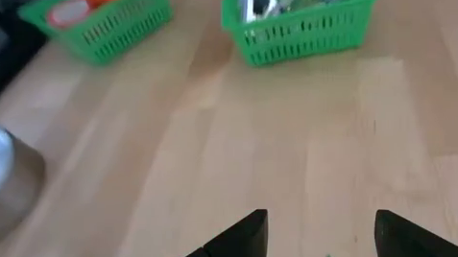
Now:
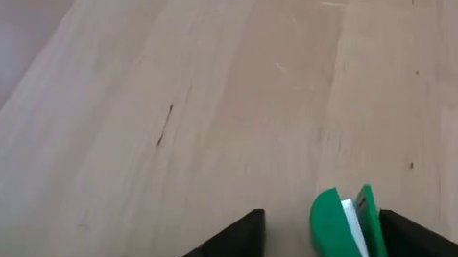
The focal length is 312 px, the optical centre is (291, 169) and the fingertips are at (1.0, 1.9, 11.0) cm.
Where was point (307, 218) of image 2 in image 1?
out of view
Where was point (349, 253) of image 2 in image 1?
out of view
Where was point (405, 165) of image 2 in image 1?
[352, 239]
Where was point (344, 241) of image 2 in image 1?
out of view
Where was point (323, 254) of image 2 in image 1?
out of view
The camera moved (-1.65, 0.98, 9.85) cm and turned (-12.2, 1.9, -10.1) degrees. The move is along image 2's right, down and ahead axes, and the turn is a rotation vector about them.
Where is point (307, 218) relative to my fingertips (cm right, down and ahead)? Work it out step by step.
Match in image 1: out of view, so can't triangulate
Depth by eye: about 11.6 cm
Right of the camera = (x - centre x) * depth / focal length = (307 - 291) * 11.6 / 312 = 0.6 cm
Down from the camera = (y - centre y) * depth / focal length = (218 - 169) * 11.6 / 312 = 1.8 cm
From the fingertips = (right, down, depth) - fingertips = (0.6, 1.8, 11.6) - (1.0, 1.9, 11.0) = (-0.4, -0.1, 0.6) cm
Would closing now pinch that exact spot? maybe
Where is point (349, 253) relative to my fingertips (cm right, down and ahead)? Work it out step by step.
Match in image 1: out of view, so can't triangulate
Depth by eye: about 9.3 cm
Right of the camera = (x - centre x) * depth / focal length = (349 - 291) * 9.3 / 312 = 1.7 cm
Down from the camera = (y - centre y) * depth / focal length = (253 - 169) * 9.3 / 312 = 2.5 cm
From the fingertips = (right, down, depth) - fingertips = (1.7, 2.5, 9.3) - (1.0, 1.9, 11.0) = (0.7, 0.6, -1.7) cm
Would closing now pinch that exact spot? yes
